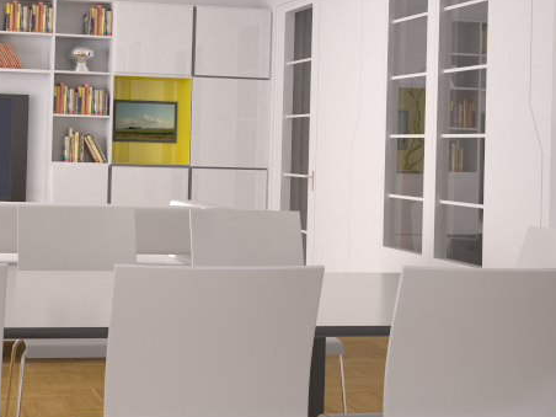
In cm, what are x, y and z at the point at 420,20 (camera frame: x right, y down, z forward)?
(93, -125, 731)

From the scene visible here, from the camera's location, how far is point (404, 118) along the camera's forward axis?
24.7ft

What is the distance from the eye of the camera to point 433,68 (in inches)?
277

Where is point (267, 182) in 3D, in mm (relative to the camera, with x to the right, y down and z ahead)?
(-99, -240, 10169)

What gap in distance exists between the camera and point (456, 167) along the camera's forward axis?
6841mm

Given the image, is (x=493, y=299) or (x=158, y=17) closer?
(x=493, y=299)

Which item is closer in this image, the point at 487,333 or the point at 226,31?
the point at 487,333

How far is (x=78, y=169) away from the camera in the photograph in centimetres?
957

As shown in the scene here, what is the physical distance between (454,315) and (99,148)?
24.4 feet

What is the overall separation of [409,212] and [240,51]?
3151 millimetres

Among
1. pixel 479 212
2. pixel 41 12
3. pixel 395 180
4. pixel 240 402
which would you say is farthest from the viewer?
pixel 41 12

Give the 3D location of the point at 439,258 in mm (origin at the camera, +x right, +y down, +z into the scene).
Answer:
(992, 306, 6997)

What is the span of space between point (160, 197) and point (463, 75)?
150 inches

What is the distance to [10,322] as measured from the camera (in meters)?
2.73

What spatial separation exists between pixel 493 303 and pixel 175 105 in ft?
25.4

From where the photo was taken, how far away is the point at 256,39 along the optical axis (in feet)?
32.9

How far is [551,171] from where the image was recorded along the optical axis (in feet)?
18.0

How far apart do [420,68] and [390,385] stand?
4922 mm

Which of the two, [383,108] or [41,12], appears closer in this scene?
[383,108]

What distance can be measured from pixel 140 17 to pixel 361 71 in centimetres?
250

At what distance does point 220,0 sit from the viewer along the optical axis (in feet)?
33.8

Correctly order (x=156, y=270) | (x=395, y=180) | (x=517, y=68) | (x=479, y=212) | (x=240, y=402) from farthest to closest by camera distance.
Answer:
(x=395, y=180) → (x=479, y=212) → (x=517, y=68) → (x=240, y=402) → (x=156, y=270)

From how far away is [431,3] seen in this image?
706 cm
